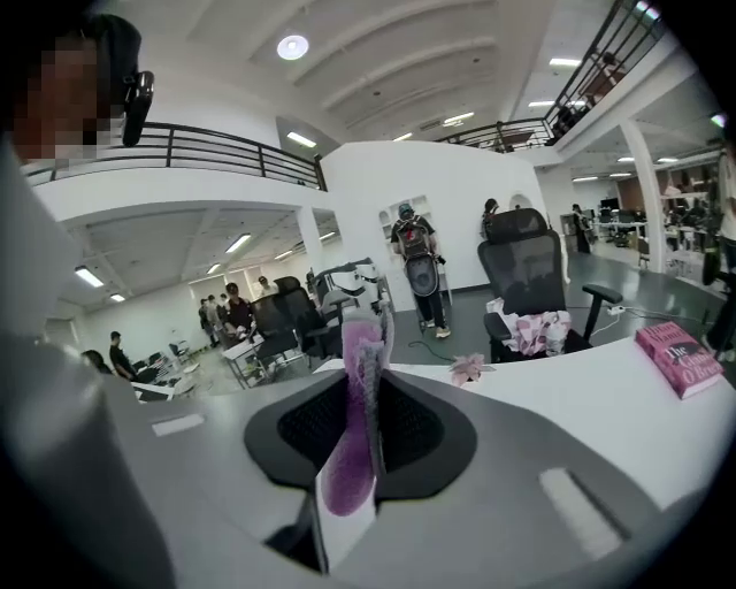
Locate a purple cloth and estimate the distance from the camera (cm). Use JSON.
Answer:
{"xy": [355, 421], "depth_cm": 9.1}

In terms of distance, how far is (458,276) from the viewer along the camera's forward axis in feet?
9.884

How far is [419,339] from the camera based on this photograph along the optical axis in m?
2.031

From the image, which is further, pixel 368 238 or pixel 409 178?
pixel 368 238

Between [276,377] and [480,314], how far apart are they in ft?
9.332

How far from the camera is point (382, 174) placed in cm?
302.9

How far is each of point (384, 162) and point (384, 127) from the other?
4.516m

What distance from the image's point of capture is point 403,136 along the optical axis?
5791 mm

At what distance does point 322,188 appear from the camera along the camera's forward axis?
12.168 feet

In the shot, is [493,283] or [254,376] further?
[254,376]

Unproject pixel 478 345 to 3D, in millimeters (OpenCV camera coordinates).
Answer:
(1165, 602, 1567)

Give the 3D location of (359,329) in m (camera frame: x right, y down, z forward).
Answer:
(-0.004, 0.024, 0.098)

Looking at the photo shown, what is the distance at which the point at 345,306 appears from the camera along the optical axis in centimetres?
249.6

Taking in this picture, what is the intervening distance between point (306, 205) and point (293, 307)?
7.732ft

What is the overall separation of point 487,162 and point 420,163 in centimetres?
119.4

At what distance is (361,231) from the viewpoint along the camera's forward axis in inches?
138.73

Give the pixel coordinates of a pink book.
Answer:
[681, 357]

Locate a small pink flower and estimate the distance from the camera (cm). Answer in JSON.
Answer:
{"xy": [469, 371], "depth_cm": 32.4}

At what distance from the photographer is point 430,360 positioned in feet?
5.247

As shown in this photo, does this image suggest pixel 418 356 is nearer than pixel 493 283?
No
